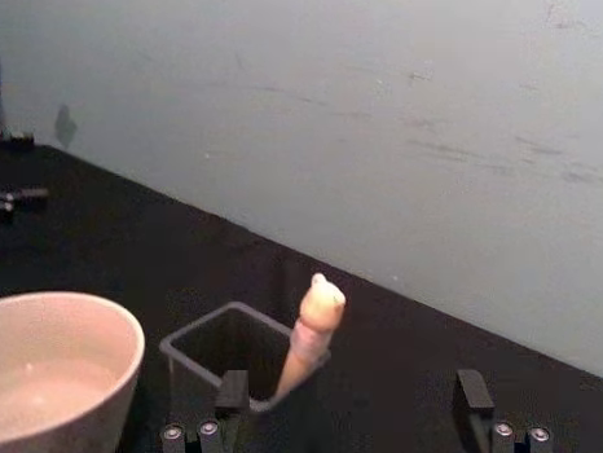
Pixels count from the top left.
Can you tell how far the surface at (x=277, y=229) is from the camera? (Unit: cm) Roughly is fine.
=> 62 centimeters.
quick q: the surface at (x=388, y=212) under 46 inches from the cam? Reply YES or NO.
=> YES.
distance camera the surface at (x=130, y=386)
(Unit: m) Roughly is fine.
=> 0.30 meters.
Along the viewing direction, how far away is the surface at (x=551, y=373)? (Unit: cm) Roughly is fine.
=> 42 centimeters.
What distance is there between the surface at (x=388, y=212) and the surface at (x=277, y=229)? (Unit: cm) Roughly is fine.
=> 16 centimeters.
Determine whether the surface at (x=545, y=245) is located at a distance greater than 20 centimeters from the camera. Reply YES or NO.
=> YES.
